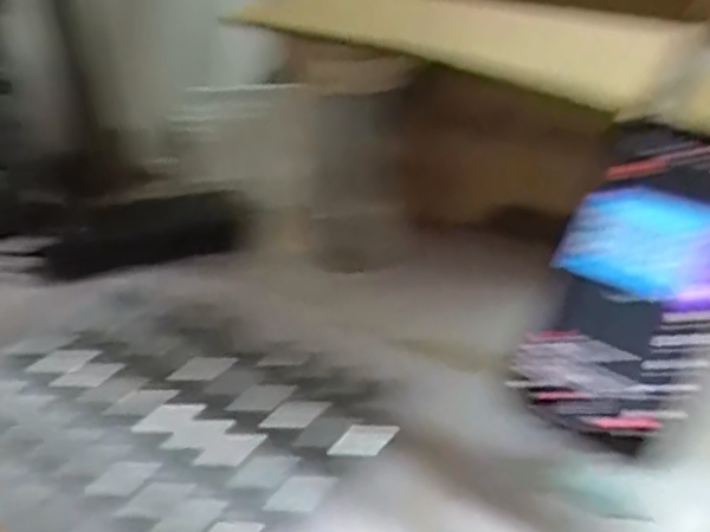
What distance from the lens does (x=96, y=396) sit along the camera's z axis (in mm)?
417

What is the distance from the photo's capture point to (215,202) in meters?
0.614

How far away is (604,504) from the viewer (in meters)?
0.355

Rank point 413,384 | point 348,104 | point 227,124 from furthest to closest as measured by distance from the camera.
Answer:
point 227,124 > point 348,104 > point 413,384

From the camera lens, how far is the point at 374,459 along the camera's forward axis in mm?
375

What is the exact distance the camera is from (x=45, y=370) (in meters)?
0.437

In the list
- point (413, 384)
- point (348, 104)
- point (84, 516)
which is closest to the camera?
point (84, 516)

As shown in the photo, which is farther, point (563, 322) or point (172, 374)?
point (172, 374)

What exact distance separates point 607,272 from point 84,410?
0.304 metres

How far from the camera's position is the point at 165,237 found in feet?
1.964

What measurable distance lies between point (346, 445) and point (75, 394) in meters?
0.169

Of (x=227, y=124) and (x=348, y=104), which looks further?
(x=227, y=124)

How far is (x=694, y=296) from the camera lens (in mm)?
349

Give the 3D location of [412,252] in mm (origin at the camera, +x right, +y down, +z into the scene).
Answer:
(46, -11, 560)

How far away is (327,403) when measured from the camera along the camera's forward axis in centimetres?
41.2

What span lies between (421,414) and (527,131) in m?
0.205

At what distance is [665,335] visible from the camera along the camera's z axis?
0.351 m

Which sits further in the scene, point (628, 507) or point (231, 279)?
point (231, 279)

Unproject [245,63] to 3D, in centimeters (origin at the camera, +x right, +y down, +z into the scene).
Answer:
(-14.7, -27.2, 93.6)

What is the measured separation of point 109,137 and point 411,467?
437 millimetres

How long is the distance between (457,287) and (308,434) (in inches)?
6.69

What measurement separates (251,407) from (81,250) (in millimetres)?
255

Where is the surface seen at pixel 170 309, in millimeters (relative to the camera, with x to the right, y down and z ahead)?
(-131, 31, 496)
